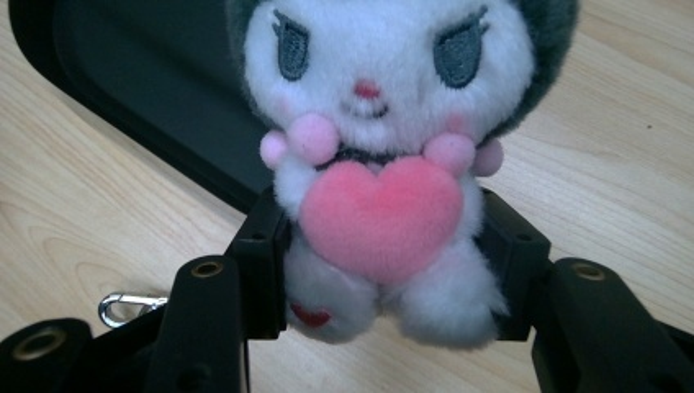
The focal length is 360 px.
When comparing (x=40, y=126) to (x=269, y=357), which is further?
(x=40, y=126)

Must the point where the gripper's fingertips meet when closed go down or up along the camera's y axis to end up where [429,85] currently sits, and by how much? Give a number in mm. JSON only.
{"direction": "up", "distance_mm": 29}

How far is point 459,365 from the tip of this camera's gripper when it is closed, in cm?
12.3

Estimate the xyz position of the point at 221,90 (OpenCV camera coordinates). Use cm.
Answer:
(-7.9, -6.6, 22.4)

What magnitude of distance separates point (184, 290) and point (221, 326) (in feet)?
0.043

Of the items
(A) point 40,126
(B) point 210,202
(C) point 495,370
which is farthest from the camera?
(A) point 40,126

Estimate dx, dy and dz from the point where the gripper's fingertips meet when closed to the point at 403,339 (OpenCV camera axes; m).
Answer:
(0.022, 0.071, 0.081)

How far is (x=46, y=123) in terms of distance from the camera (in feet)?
0.789

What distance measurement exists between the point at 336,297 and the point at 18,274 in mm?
258

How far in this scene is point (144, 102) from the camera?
23.1cm

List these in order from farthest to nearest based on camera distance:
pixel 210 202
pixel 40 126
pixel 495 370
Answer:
pixel 40 126
pixel 210 202
pixel 495 370

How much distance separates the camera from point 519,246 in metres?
0.074

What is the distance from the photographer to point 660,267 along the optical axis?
0.183 metres

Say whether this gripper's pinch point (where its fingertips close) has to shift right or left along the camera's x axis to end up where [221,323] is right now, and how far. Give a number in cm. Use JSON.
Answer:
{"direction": "left", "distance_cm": 2.9}

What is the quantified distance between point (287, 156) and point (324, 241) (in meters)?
0.025

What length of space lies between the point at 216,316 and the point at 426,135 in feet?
0.177

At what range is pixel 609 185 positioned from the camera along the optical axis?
19.1 centimetres

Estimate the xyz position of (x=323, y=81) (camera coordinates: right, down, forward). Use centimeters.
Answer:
(-0.5, -2.4, 7.5)

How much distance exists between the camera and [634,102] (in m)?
0.196

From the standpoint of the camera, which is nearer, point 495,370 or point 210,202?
point 495,370

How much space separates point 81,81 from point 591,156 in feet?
1.063

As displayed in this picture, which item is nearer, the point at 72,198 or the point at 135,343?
the point at 135,343

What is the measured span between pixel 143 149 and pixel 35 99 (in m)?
0.094

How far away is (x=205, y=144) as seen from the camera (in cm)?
22.2

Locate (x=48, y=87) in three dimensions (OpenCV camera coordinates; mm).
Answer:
(-206, -75, 244)

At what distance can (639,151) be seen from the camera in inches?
7.55

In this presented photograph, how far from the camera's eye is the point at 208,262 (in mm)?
72
